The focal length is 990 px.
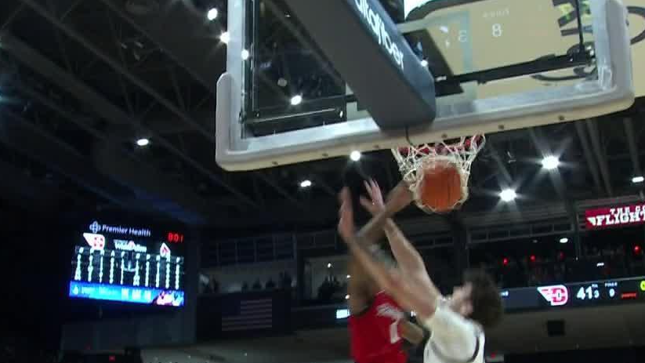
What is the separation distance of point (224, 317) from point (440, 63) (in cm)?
2297

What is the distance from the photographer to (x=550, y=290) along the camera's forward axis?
24.2 metres

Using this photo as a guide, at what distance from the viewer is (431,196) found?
5.39 m

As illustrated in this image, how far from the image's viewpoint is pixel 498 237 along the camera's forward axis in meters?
28.4

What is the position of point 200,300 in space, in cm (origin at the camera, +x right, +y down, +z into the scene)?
(-354, 345, 2849)

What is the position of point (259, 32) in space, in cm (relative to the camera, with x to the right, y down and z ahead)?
(-37, -87, 578)

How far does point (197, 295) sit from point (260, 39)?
2356 centimetres

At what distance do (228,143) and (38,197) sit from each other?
2214 cm

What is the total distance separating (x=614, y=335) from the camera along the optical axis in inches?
1116

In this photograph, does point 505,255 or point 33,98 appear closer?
point 33,98

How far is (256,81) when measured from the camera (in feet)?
18.7

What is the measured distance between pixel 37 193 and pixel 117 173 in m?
3.42

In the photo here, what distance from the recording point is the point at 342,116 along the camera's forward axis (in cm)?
569

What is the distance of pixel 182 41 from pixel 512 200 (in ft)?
38.4

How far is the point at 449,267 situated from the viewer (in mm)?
27791

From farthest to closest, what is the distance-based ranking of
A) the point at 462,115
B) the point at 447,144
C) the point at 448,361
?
1. the point at 447,144
2. the point at 462,115
3. the point at 448,361

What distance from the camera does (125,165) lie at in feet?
80.2

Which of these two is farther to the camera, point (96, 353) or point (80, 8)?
point (96, 353)

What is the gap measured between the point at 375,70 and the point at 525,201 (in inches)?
892

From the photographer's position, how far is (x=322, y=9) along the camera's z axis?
5084 mm

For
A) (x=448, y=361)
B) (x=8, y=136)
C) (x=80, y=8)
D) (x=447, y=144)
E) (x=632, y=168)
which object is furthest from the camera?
(x=632, y=168)

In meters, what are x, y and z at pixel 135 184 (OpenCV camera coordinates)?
(-4.74, 0.08, 25.00)
